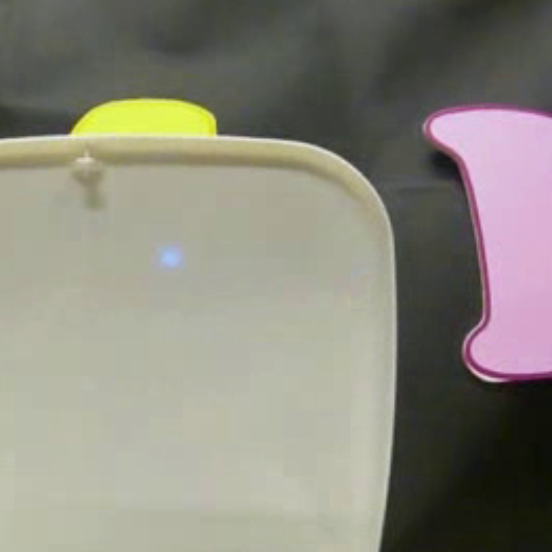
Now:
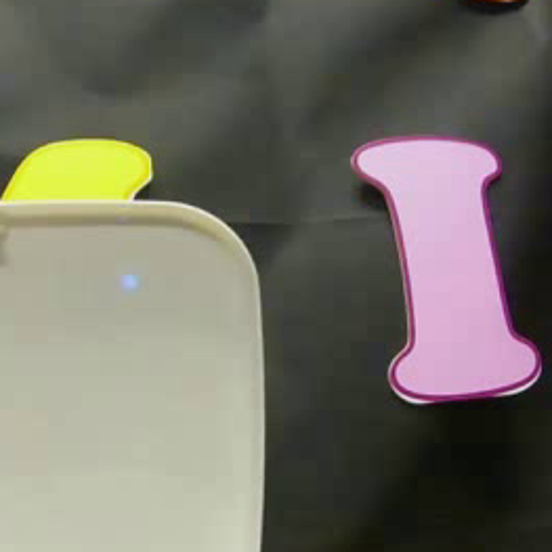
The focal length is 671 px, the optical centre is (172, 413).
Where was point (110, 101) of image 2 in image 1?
[169, 62]
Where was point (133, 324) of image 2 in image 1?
[237, 279]
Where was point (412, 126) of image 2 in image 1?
[482, 96]
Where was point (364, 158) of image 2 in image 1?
[435, 126]
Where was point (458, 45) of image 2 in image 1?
[525, 16]
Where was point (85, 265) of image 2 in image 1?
[176, 211]
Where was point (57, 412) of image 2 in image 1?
[148, 379]
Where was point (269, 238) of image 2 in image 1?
hidden
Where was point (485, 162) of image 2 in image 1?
out of view
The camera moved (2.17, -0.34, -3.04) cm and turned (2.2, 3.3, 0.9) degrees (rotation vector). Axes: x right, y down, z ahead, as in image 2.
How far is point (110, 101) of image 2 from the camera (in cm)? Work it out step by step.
In image 1: (169, 62)
Lens distortion: too large to triangulate
Depth by eye ≈ 60.3 cm
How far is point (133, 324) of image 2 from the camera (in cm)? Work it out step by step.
In image 1: (237, 279)
Lens distortion: too large to triangulate
Depth by eye ≈ 23.5 cm
